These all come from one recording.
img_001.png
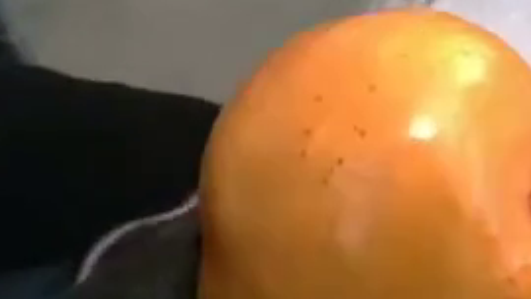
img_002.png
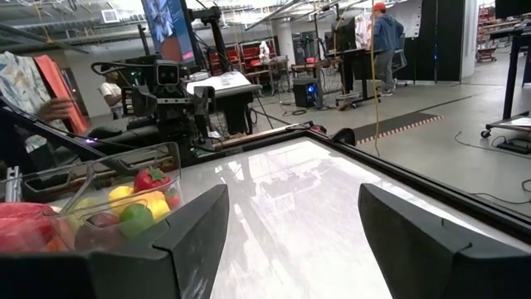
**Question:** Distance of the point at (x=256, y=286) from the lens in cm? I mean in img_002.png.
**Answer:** 31

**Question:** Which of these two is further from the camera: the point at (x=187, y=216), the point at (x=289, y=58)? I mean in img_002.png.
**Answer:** point at (x=289, y=58)

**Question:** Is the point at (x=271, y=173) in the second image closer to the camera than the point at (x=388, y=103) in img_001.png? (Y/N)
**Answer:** N

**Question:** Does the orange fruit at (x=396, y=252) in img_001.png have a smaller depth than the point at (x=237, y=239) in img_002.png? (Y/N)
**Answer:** Y

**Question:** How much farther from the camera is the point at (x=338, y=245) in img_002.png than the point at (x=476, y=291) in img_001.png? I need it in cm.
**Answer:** 27

